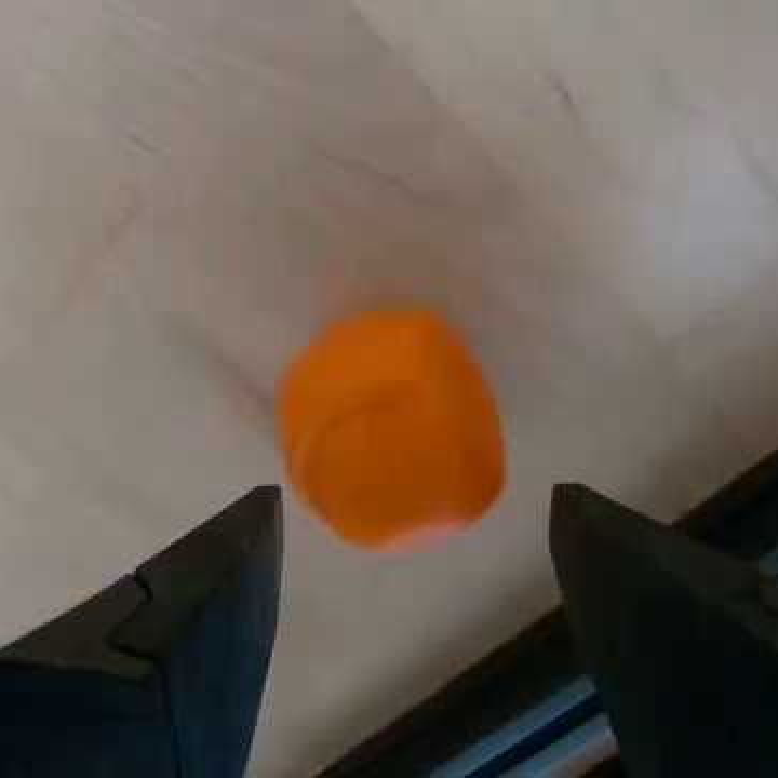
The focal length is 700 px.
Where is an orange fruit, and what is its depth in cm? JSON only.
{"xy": [383, 398], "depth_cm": 10.4}
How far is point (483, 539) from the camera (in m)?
0.159
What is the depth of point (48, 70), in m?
0.116
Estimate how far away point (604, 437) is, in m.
0.147
